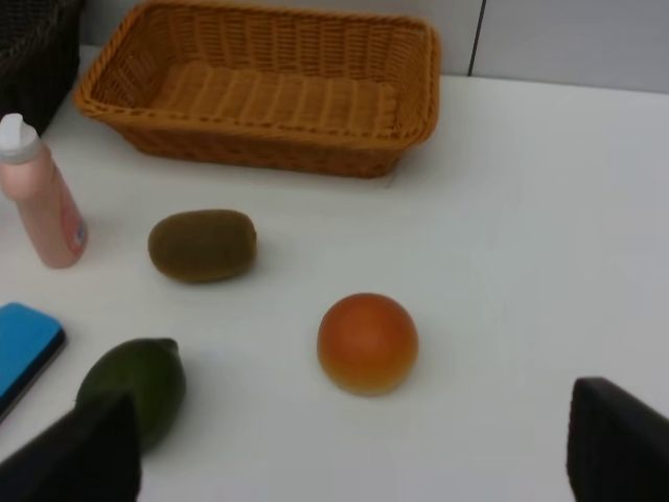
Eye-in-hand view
[INFO] camera-nearest of the spot at pixel [338, 71] and the spot at pixel [144, 274]: spot at pixel [144, 274]
[INFO] distant one of the spot at pixel [233, 89], the spot at pixel [300, 416]: spot at pixel [233, 89]
[INFO] the spot at pixel [541, 410] depth (centimeters): 41
